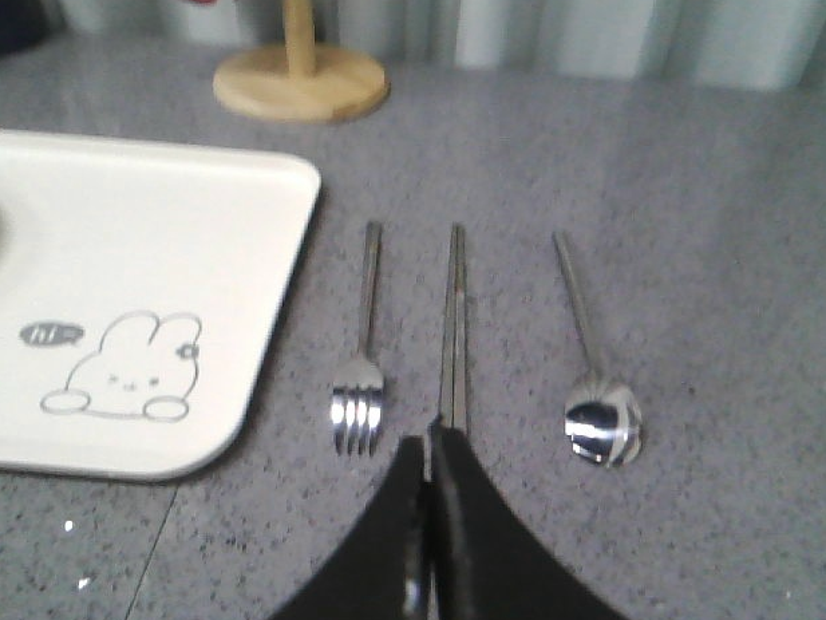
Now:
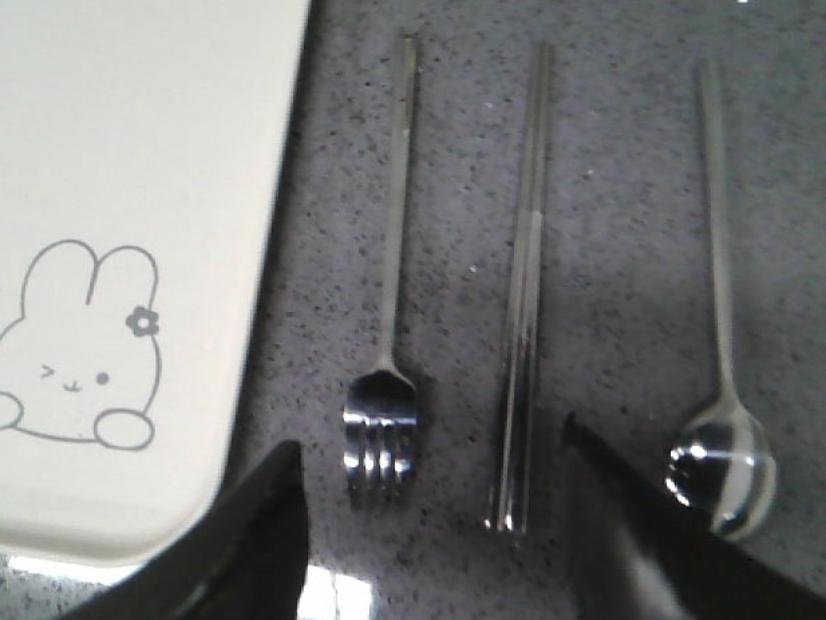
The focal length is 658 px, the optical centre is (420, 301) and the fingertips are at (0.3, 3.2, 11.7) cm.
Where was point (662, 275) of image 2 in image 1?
[546, 325]
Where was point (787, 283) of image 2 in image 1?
[629, 327]
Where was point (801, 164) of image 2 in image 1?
[625, 274]
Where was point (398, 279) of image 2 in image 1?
[368, 325]
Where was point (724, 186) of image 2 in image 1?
[579, 283]
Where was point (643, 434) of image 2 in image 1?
[545, 405]
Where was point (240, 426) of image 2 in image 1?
[253, 407]
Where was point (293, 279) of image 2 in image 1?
[296, 331]
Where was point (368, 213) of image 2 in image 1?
[348, 299]
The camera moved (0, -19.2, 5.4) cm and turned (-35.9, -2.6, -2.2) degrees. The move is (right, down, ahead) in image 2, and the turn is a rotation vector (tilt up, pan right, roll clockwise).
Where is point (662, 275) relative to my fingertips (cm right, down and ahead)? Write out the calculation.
In image 1: (546, 325)
Lens distortion: small
Corrected for the turn = (546, 325) rotated by (35.9, 2.6, 2.2) degrees = (615, -135)
Disparity in y = -135 - 275 = -410 px
Pixels from centre = -135 - 301 = -436 px
Depth = (focal length * move down - pixels from centre * move ahead) / disparity = (658 * (-19.2) - (-436) * 5.4) / (-410) = (-12633.6 - (-2354.4)) / (-410) = -10279.2 / (-410) = 25.1 cm
Right of the camera = (x - centre x) * depth / focal length = (662 - 420) * 25.1 / 658 = 9.2 cm
Down from the camera = (y - centre y) * depth / focal length = (275 - 301) * 25.1 / 658 = -1.0 cm
From the fingertips = (right, down, depth) - fingertips = (9.2, -1.0, 25.1) - (0.3, 3.2, 11.7) = (8.9, -4.2, 13.4) cm
Would the fingertips close on that exact spot? no
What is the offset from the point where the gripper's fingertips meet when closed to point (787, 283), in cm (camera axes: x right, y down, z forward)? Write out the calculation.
In image 1: (629, 327)
Lens distortion: small
Corrected for the turn = (629, 327) rotated by (35.9, 2.6, 2.2) degrees = (716, -129)
Disparity in y = -129 - 283 = -412 px
Pixels from centre = -129 - 301 = -430 px
Depth = (focal length * move down - pixels from centre * move ahead) / disparity = (658 * (-19.2) - (-430) * 5.4) / (-412) = (-12633.6 - (-2322)) / (-412) = -10311.6 / (-412) = 25.0 cm
Right of the camera = (x - centre x) * depth / focal length = (787 - 420) * 25.0 / 658 = 13.9 cm
Down from the camera = (y - centre y) * depth / focal length = (283 - 301) * 25.0 / 658 = -0.7 cm
From the fingertips = (right, down, depth) - fingertips = (13.9, -0.7, 25.0) - (0.3, 3.2, 11.7) = (13.6, -3.9, 13.3) cm
Would the fingertips close on that exact spot? no
